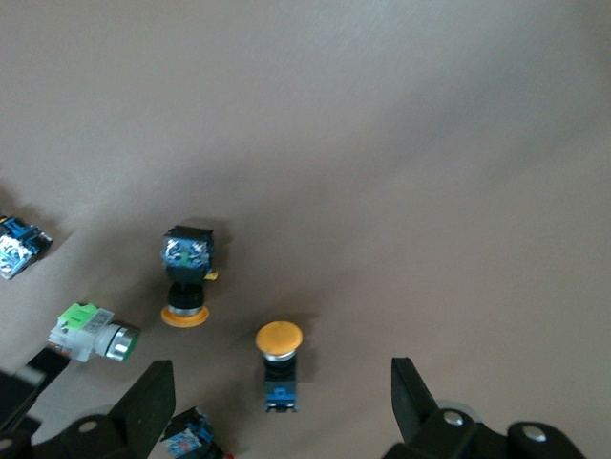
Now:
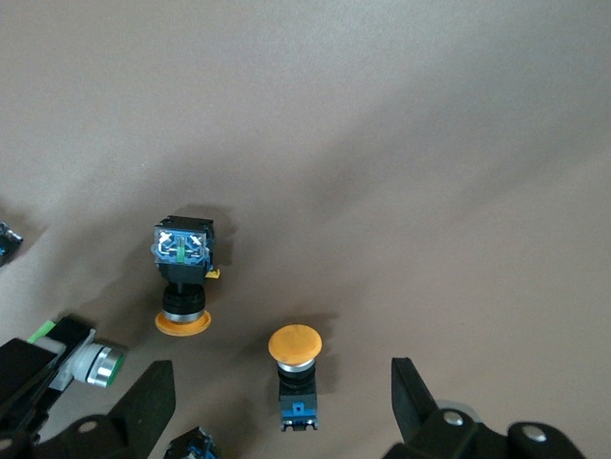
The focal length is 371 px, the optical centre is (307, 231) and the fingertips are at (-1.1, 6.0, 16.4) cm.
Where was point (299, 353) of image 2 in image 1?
[282, 345]
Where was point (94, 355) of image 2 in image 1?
[113, 333]
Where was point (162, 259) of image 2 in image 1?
[169, 263]
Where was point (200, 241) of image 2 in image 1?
[202, 248]
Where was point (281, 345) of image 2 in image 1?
[266, 338]
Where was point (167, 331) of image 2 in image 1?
[171, 322]
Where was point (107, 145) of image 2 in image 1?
[126, 165]
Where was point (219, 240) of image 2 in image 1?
[217, 247]
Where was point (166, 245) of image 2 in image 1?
[173, 251]
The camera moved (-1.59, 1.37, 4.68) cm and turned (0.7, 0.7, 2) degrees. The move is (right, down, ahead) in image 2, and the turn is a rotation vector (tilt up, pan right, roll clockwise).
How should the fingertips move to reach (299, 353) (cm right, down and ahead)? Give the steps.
In image 1: (282, 345)
Lens distortion: small
With the camera's turn undone = (282, 345) rotated by (-0.7, -0.7, -2) degrees = (281, 351)
Disparity in x = 281 − 299 = -18 px
Pixels from centre = 281 − 307 = -26 px
Depth = (focal length × move right − pixels from centre × move ahead) / disparity = (371 × (-1.59) − (-26) × 4.68) / (-18) = (-589.89 − (-121.68)) / (-18) = -468.21 / (-18) = 26.0 cm
Right of the camera = (x − centre x) × depth / focal length = (299 − 307) × 26.0 / 371 = -0.6 cm
Down from the camera = (y − centre y) × depth / focal length = (353 − 231) × 26.0 / 371 = 8.5 cm
Offset = (right, down, depth) − fingertips = (-0.6, 8.5, 26.0) − (-1.1, 6.0, 16.4) = (0.5, 2.5, 9.6) cm
Between the fingers? no
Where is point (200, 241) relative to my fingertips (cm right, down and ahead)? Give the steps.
In image 1: (202, 248)
Lens distortion: small, but the point shifts too little to triangulate reliably
Depth ≈ 23.9 cm
Right of the camera = (x − centre x) × depth / focal length = (200 − 307) × 23.9 / 371 = -6.9 cm
Down from the camera = (y − centre y) × depth / focal length = (241 − 231) × 23.9 / 371 = 0.6 cm
Offset = (right, down, depth) − fingertips = (-6.9, 0.6, 23.9) − (-1.1, 6.0, 16.4) = (-5.8, -5.4, 7.5) cm
Between the fingers? no
